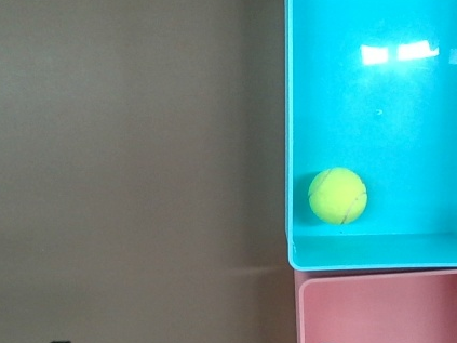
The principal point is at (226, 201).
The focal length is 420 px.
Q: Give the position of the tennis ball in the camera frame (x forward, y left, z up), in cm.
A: [46.1, -12.3, 0.7]
